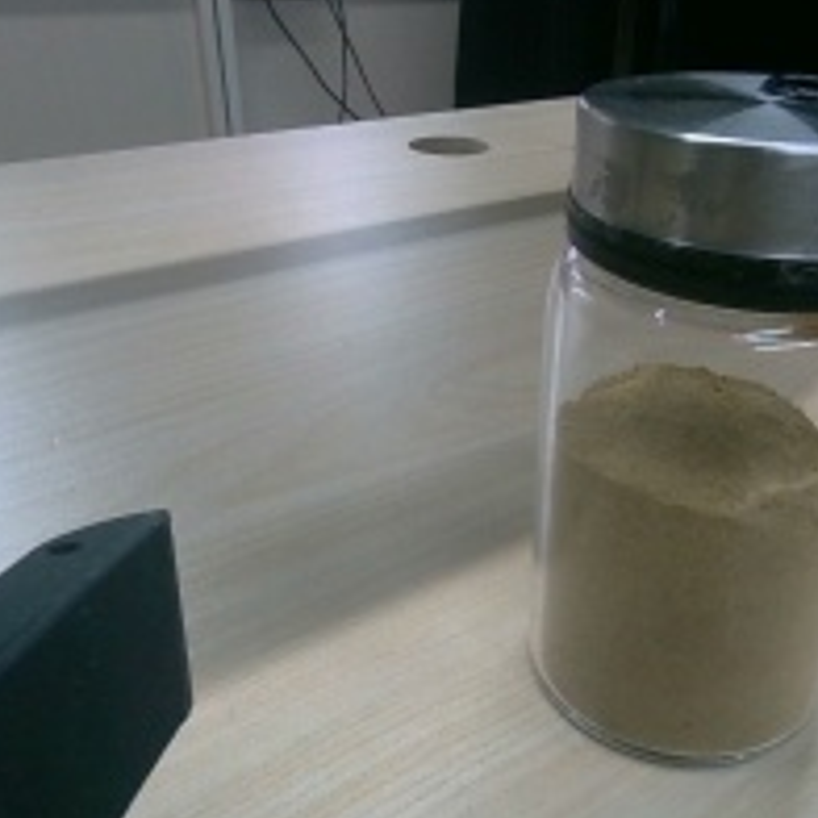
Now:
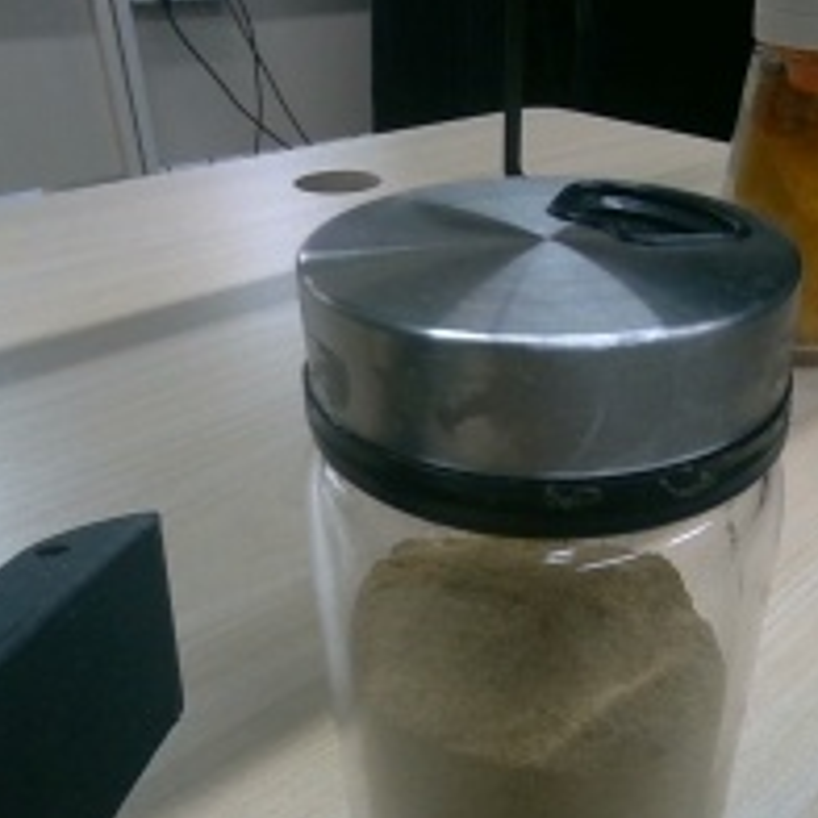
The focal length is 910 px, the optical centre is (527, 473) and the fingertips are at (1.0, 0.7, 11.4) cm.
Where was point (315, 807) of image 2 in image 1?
[486, 619]
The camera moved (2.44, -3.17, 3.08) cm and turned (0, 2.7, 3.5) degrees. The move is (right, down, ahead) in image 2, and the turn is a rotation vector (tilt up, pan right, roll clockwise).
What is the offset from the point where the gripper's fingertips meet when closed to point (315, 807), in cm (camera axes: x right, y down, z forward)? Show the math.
Same point in image 1: (486, 619)
Lens distortion: small
Without the rotation = (486, 619) rotated by (0, -2.7, -3.5) degrees = (452, 623)
Shift in y = 623 − 807 = -184 px
Pixels from centre = 623 − 473 = 150 px
Depth = (focal length × move down − pixels from centre × move ahead) / shift = (910 × (-3.17) − 150 × 3.08) / (-184) = (-2884.7 − 462) / (-184) = -3346.7 / (-184) = 18.2 cm
Right of the camera = (x − centre x) × depth / focal length = (315 − 527) × 18.2 / 910 = -4.2 cm
Down from the camera = (y − centre y) × depth / focal length = (807 − 473) × 18.2 / 910 = 6.7 cm
Offset = (right, down, depth) − fingertips = (-4.2, 6.7, 18.2) − (1.0, 0.7, 11.4) = (-5.2, 6.0, 6.8) cm
If I closed now, would that point be between the fingertips? no
